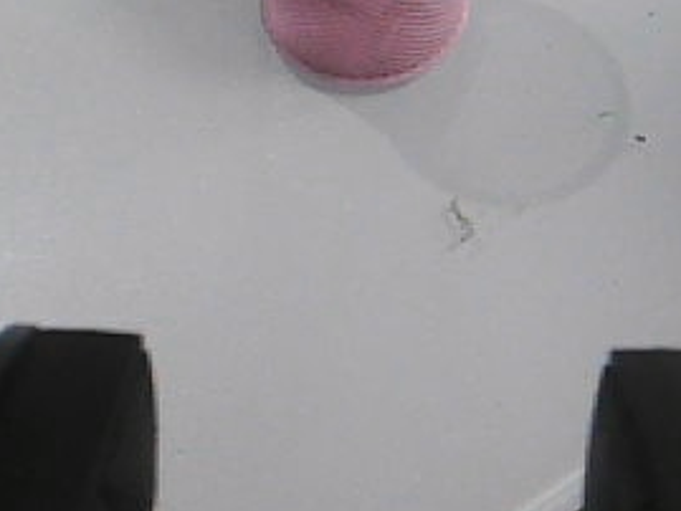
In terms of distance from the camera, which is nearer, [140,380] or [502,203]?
[140,380]

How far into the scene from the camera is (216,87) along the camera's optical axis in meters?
0.464

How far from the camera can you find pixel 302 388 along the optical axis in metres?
0.414

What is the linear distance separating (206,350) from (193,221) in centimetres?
4.9

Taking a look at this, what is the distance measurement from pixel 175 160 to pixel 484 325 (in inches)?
4.99

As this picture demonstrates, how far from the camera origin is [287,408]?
41.1 centimetres

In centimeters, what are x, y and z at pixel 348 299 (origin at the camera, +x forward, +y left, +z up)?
(42.6, -0.3, -1.5)

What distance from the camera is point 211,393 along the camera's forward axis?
414 mm

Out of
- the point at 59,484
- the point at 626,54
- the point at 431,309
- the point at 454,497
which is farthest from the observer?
the point at 626,54

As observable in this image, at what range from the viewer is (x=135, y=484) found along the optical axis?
0.360 ft

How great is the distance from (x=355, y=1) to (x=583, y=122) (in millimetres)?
100

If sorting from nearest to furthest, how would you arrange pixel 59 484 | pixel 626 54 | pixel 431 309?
pixel 59 484 → pixel 431 309 → pixel 626 54

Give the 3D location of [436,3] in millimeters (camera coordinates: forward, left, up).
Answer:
(432, -34, 89)

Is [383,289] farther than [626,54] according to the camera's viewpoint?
No

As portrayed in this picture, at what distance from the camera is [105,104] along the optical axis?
463mm

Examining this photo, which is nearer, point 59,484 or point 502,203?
point 59,484

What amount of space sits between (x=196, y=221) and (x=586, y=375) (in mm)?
145

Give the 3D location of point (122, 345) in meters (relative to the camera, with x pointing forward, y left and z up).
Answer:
(0.112, 0.019, -0.008)

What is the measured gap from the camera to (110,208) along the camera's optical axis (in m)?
0.444

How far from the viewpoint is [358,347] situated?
0.419 meters

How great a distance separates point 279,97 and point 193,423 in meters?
0.127

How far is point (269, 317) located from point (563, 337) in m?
0.099

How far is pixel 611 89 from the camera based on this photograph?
0.459 metres
